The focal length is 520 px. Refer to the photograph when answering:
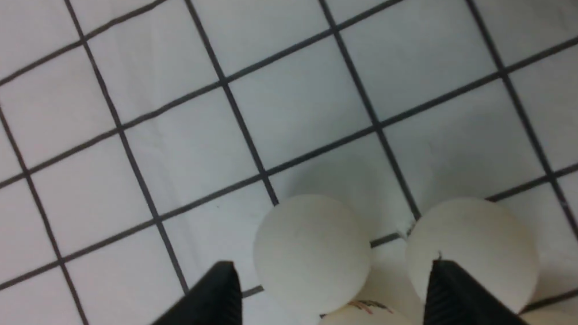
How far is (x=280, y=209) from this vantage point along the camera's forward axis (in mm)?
175

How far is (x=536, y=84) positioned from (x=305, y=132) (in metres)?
0.083

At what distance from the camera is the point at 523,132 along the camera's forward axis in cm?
17.7

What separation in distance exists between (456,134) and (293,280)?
0.252 ft

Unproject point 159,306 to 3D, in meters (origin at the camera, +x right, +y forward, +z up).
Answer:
(-0.051, 0.207, -0.057)

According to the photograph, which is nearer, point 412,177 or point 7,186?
point 412,177

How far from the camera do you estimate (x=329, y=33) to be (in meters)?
0.193

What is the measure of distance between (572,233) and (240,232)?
118 millimetres

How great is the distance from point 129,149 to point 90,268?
51 millimetres

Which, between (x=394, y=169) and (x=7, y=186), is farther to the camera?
(x=7, y=186)

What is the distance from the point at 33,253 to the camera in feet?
0.722

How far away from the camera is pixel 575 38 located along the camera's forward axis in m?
0.173

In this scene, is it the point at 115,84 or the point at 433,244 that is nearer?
the point at 433,244

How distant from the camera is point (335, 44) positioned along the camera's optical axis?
0.630 feet

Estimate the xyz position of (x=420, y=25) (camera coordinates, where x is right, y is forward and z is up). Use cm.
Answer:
(4.7, 18.5, 4.9)

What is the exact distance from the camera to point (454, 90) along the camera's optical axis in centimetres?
18.2

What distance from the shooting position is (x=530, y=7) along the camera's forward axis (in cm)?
17.6

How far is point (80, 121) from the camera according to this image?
8.46 inches

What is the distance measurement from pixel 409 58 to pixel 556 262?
87 mm

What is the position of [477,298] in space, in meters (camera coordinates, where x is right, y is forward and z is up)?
(0.034, 0.093, -0.025)

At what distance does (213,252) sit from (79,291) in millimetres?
59
